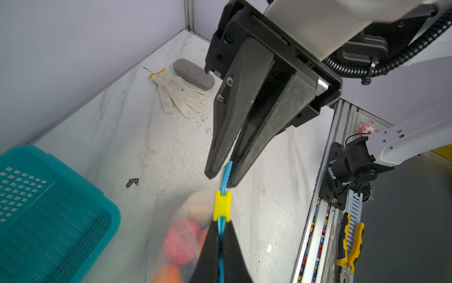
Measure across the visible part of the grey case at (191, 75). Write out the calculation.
True span ~ 6.6 cm
Edges: (188, 82), (198, 66)
Span in the image = sqrt((198 - 188)**2 + (82 - 66)**2) = 19 px
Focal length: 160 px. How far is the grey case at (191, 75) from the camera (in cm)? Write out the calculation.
Depth = focal length * true span / span in the image = 160 * 6.6 / 19 = 55.6 cm
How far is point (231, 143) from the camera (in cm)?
9.5
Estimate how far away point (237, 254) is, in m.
0.067
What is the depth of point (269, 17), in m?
0.110
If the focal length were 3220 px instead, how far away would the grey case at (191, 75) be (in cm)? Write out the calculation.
Depth = focal length * true span / span in the image = 3220 * 6.6 / 19 = 1118.5 cm
